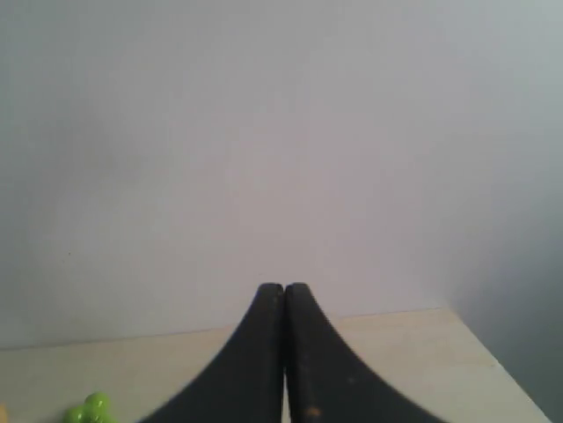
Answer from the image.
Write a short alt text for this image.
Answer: Dark gripper over a light tabletop by a plain wall, with a green object at the bottom left.
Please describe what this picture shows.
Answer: A dark gripper points toward a mostly bare, light brown surface in front of a plain pale wall, with a rounded green object partly visible at the lower left.
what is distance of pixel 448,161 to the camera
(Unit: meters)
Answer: 0.68 m or so.
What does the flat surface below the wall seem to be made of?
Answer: It looks like wood or a wood-coloured material.
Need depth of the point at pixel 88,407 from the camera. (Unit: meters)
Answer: Looks like 0.56 m.
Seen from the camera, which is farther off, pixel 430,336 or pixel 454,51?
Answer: I'd go with pixel 430,336.
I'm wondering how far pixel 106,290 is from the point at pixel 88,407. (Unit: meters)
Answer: About 0.18 m.
